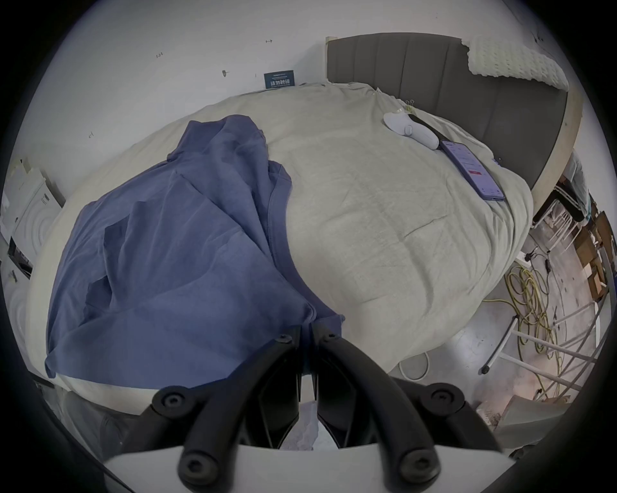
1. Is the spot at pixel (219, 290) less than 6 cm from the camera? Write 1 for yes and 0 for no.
0
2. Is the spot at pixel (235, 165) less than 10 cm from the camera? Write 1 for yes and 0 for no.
0
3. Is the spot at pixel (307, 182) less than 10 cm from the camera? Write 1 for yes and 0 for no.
0
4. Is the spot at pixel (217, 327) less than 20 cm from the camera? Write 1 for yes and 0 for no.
1
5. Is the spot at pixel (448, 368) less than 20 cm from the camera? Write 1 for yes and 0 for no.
0
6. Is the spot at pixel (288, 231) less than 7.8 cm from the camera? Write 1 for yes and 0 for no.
0
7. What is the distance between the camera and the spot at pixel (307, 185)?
21.4 cm.
